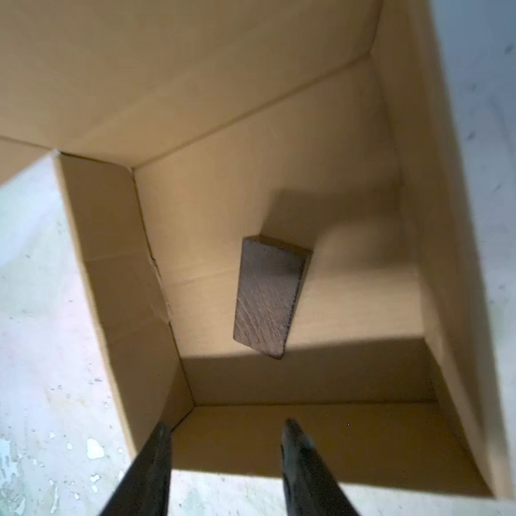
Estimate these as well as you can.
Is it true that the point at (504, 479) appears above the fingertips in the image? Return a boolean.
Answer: False.
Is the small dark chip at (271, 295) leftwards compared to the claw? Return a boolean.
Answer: false
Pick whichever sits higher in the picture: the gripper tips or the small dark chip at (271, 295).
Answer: The small dark chip at (271, 295) is higher in the picture.
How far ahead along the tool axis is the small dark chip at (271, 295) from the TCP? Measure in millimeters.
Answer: Close to 71 mm.
